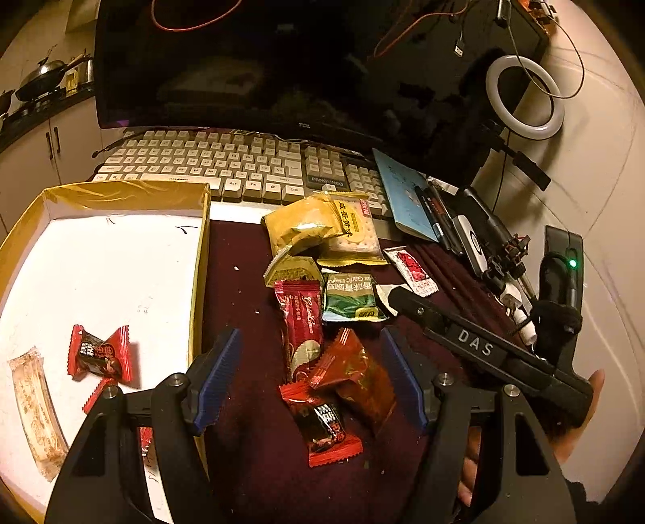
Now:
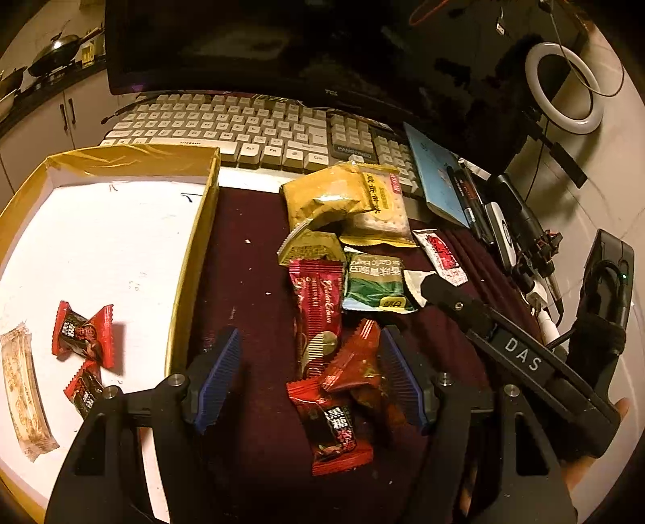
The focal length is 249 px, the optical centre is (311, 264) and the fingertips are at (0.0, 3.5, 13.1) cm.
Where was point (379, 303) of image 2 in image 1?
[355, 314]
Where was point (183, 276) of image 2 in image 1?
[195, 296]
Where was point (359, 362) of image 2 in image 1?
[340, 362]
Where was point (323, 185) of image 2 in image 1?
[299, 214]
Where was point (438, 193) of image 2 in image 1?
[406, 212]
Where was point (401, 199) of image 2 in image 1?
[371, 222]
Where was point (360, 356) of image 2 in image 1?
[340, 357]
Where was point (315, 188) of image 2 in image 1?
[292, 218]
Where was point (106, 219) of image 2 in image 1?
[107, 250]
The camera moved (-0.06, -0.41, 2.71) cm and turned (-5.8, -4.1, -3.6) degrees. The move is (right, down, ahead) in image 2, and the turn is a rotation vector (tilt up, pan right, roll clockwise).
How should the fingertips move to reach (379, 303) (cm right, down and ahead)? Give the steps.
Same point in image 1: (355, 314)
Lens distortion: small
Without the rotation = (355, 314) rotated by (5.8, 4.1, 3.6) degrees = (370, 292)
Parallax in y = 292 − 303 = -11 px
Pixels from centre = 292 − 264 = 28 px
Depth = (focal length × move down − pixels from centre × move ahead) ÷ parallax = (249 × (-0.41) − 28 × 2.71) ÷ (-11) = (-102.09 − 75.88) ÷ (-11) = -177.97 ÷ (-11) = 16.2 cm
Right of the camera ≈ 4.6 cm
Down from the camera ≈ 2.6 cm
From the fingertips = (right, down, depth) − fingertips = (4.6, 2.6, 16.2) − (0.0, 3.5, 13.1) = (4.6, -0.9, 3.1) cm
Would the fingertips close on that exact spot? no
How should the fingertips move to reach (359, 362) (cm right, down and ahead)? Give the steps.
Same point in image 1: (340, 362)
Lens distortion: small
Without the rotation = (340, 362) rotated by (5.8, 4.1, 3.6) degrees = (352, 337)
Parallax in y = 337 − 362 = -25 px
Pixels from centre = 337 − 264 = 73 px
Depth = (focal length × move down − pixels from centre × move ahead) ÷ parallax = (249 × (-0.41) − 73 × 2.71) ÷ (-25) = (-102.09 − 197.83) ÷ (-25) = -299.92 ÷ (-25) = 12.0 cm
Right of the camera ≈ 2.5 cm
Down from the camera ≈ 5.0 cm
From the fingertips = (right, down, depth) − fingertips = (2.5, 5.0, 12.0) − (0.0, 3.5, 13.1) = (2.5, 1.5, -1.1) cm
Would the fingertips close on that exact spot? maybe
